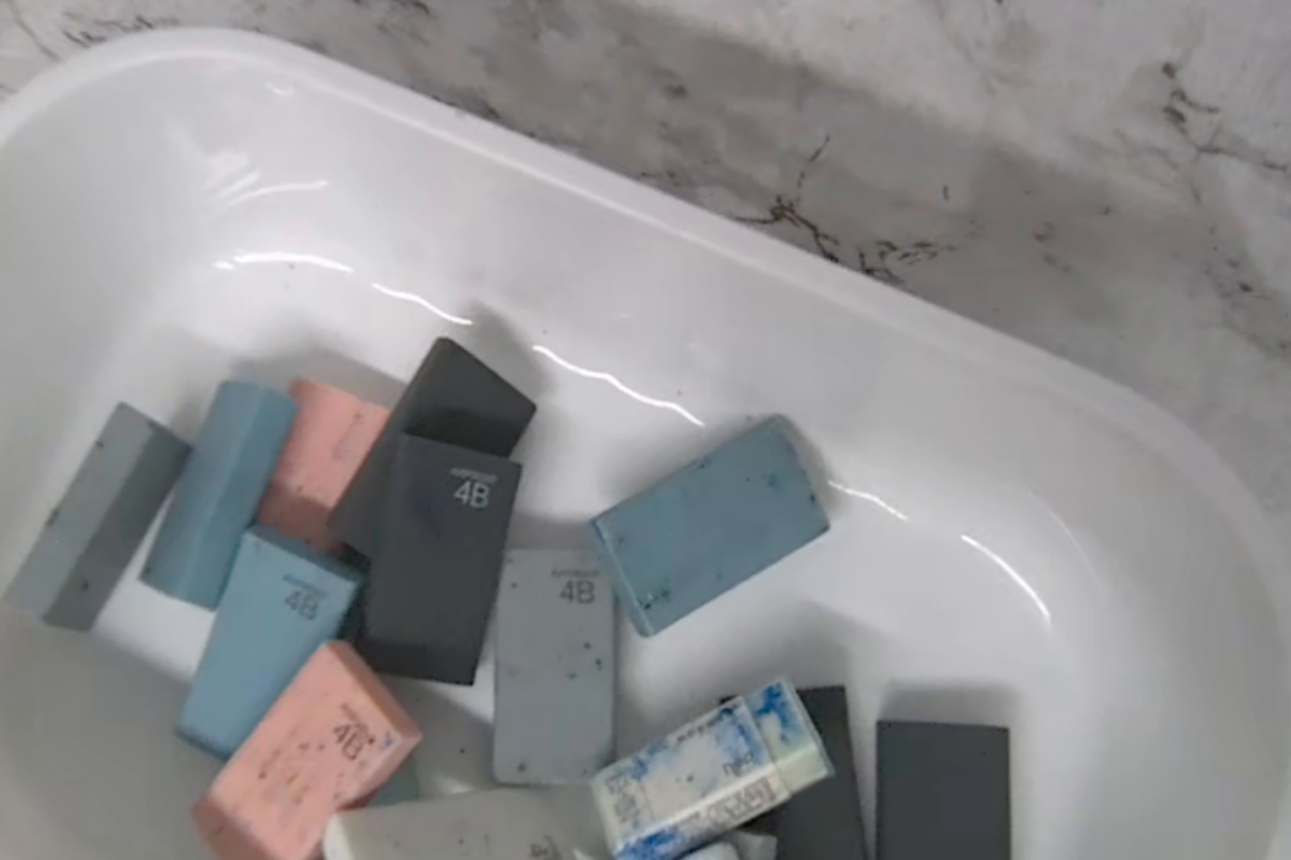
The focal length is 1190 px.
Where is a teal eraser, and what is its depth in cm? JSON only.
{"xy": [251, 418], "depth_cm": 24.6}
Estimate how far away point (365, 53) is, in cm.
28.7
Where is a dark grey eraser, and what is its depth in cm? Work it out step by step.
Pixel: (944, 763)
Opposite edges: (879, 848), (1009, 848)
Apparent size = 1009 − 879 = 130 px
Real size ≈ 2.5 cm
Distance from the camera = focal length × real size ÷ apparent size = 1190 × 2.5 ÷ 130 = 22.9 cm
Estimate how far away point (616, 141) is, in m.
0.279
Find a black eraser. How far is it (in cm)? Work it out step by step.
Pixel: (450, 490)
Opposite edges: (370, 549), (498, 576)
Apparent size = √((498 − 370)² + (576 − 549)²) = 131 px
Real size ≈ 2.6 cm
Distance from the camera = focal length × real size ÷ apparent size = 1190 × 2.6 ÷ 131 = 23.6 cm
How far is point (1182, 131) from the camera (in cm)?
27.0
